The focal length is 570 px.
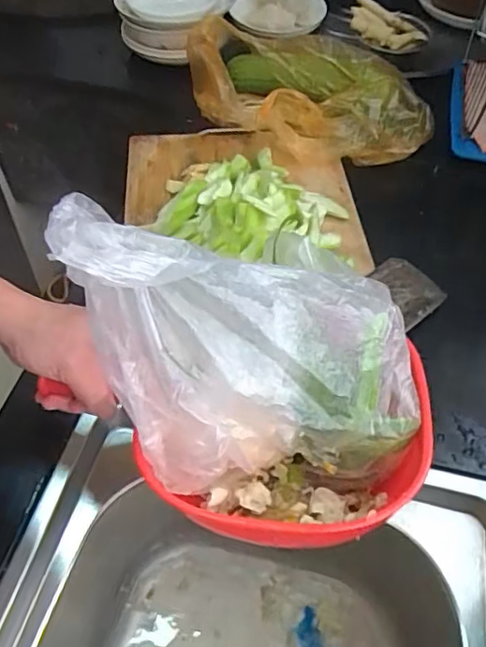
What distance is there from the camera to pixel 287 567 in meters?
0.674

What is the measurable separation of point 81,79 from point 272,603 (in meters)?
0.802

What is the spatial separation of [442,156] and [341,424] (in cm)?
54.1

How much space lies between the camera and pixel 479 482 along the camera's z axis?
528mm

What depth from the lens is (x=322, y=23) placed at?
0.937 metres

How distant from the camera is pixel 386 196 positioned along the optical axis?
0.741 m

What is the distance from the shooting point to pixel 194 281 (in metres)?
0.331

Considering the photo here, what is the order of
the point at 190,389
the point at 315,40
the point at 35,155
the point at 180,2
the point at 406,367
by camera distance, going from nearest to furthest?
the point at 190,389 → the point at 406,367 → the point at 315,40 → the point at 180,2 → the point at 35,155

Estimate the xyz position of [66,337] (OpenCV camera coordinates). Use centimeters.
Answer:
(-12.3, 0.9, 40.2)

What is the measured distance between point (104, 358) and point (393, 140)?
22.22 inches

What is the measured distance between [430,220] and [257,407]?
462mm

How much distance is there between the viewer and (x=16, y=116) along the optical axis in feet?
3.361

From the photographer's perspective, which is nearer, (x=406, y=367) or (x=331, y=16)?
(x=406, y=367)

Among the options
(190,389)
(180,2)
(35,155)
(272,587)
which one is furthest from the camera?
(35,155)

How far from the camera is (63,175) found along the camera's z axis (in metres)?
1.133

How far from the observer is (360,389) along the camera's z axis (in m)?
0.371

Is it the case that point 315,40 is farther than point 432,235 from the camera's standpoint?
Yes

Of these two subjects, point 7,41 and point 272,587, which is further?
point 7,41

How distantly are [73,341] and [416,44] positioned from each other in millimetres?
746

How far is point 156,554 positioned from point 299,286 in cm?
43.7

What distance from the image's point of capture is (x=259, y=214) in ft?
1.949

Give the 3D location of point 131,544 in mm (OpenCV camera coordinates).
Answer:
(-126, 248, 670)

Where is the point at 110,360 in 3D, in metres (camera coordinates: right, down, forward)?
(-0.079, 0.022, 0.346)
